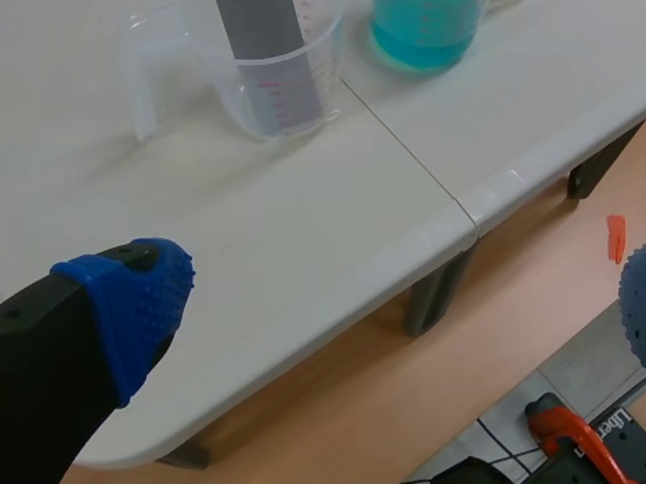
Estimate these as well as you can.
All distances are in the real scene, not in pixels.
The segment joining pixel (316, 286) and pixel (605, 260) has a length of 0.40 metres.
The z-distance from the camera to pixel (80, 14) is 0.42 metres.
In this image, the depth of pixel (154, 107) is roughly 0.38 metres.
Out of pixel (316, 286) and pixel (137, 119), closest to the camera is pixel (316, 286).
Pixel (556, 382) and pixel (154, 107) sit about 1.19 metres from each other.
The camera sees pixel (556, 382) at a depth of 1.26 metres.
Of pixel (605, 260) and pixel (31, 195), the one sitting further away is pixel (605, 260).
